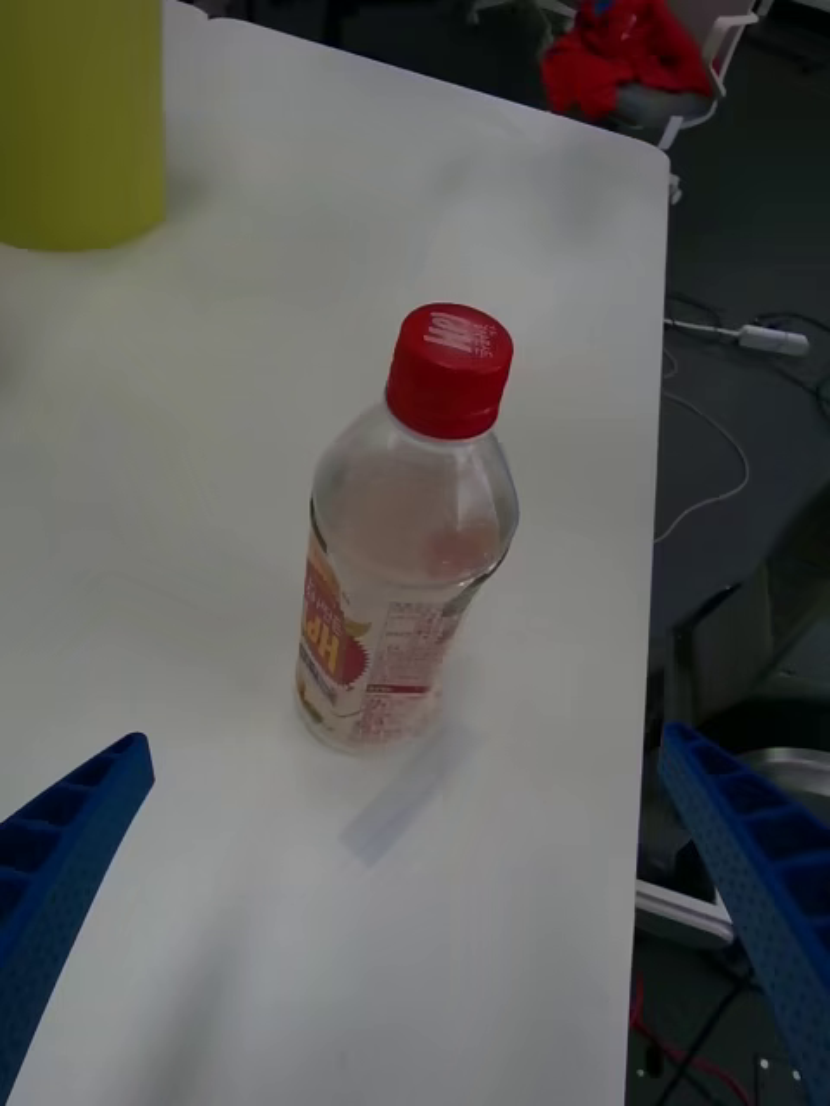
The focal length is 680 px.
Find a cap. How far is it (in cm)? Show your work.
Pixel: (450, 365)
Edges: (432, 438), (465, 306)
Apparent size = sqrt((465 - 432)^2 + (438 - 306)^2) = 136 px
Actual size: about 3.6 cm
Distance from the camera = focal length * actual size / apparent size = 680 * 3.6 / 136 = 18.0 cm
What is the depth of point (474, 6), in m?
3.404
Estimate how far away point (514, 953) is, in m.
0.282
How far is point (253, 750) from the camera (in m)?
0.312
